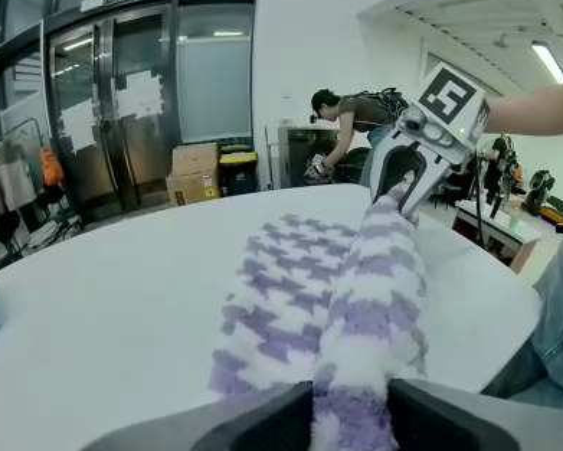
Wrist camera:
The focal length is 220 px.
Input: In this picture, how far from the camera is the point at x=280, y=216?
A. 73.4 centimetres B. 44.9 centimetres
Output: B.
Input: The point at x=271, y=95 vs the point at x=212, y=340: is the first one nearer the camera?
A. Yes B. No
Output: B.
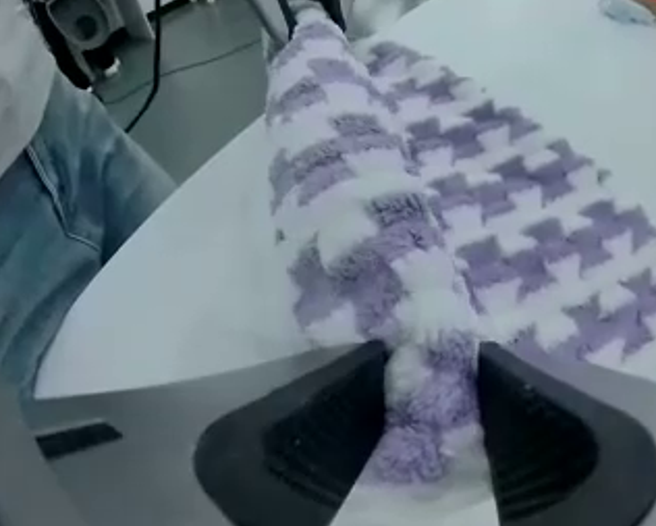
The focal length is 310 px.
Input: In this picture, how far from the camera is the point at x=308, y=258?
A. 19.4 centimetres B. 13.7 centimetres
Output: B.
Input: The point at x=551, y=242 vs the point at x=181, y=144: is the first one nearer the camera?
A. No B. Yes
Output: B.
